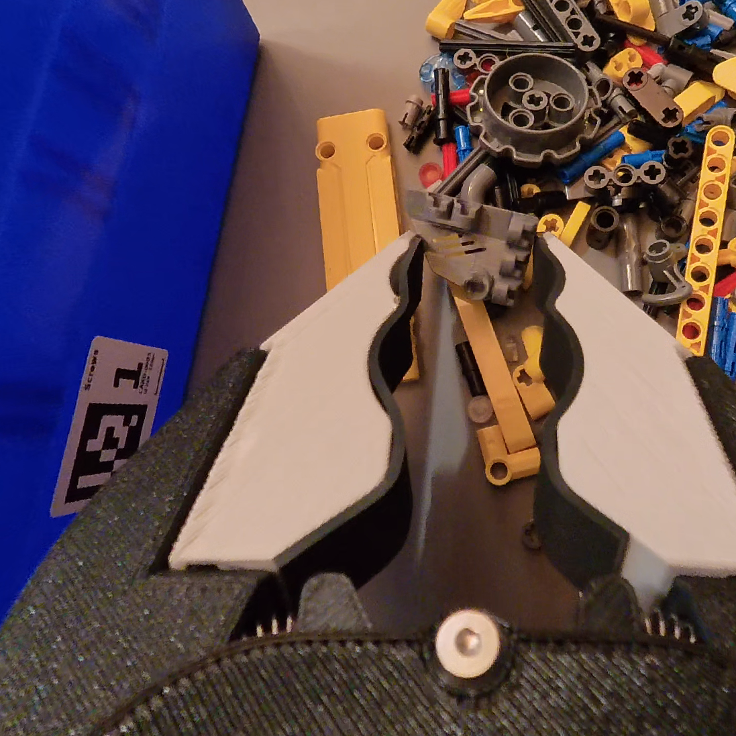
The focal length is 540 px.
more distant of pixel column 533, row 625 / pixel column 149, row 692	Pixel column 533, row 625
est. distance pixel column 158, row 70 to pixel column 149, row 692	5.4 in
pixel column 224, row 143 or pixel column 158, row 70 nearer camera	Pixel column 158, row 70
